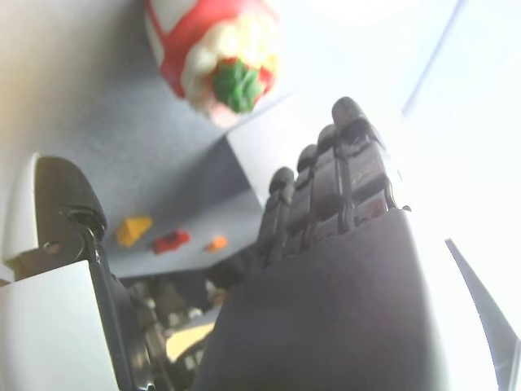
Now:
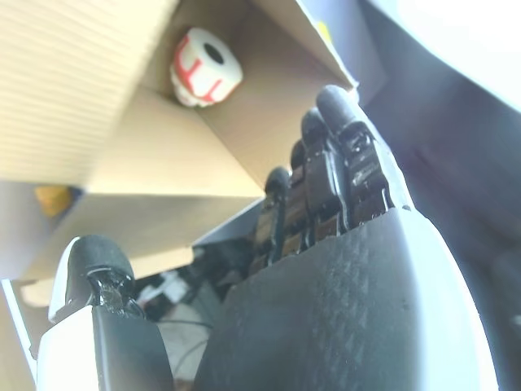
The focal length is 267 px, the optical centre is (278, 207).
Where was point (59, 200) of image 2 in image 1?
[141, 233]
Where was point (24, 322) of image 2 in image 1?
out of view
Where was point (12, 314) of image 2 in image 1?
out of view
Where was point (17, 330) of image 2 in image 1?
out of view
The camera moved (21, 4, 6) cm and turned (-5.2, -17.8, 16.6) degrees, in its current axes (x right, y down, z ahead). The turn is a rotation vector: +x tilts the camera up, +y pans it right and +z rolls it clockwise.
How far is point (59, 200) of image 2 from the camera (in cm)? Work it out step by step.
Same point in image 1: (141, 233)
Lens distortion: small
Corrected for the turn = (141, 233) rotated by (5.2, 17.8, -16.6) degrees = (242, 230)
Parallax in x = 242 − 59 = 183 px
Pixels from centre = 242 − 278 = -36 px
Depth = (focal length × move right − pixels from centre × move ahead) / parallax = (267 × 21 − (-36) × 6) / 183 = (5607 − (-216)) / 183 = 5823 / 183 = 31.8 cm
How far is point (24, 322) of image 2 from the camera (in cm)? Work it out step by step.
Same point in image 1: out of view, so can't triangulate
Estimated depth ≈ 53.2 cm
